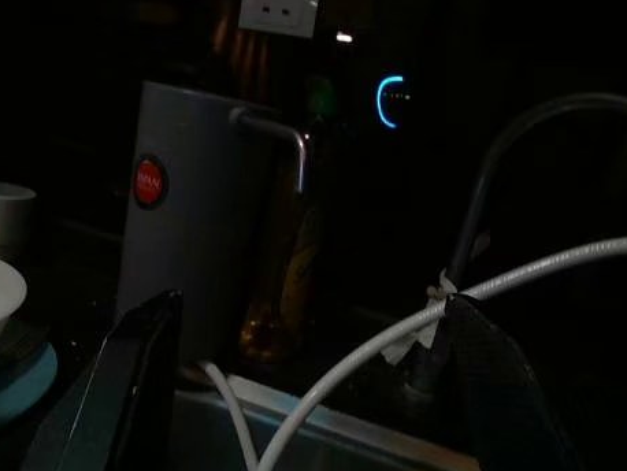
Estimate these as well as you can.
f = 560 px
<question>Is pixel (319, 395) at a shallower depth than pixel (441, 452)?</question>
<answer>yes</answer>
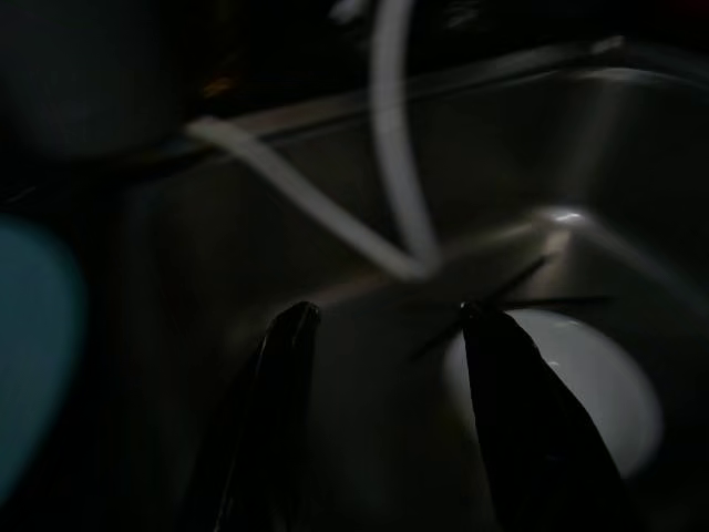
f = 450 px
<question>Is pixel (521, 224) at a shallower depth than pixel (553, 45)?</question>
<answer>no</answer>
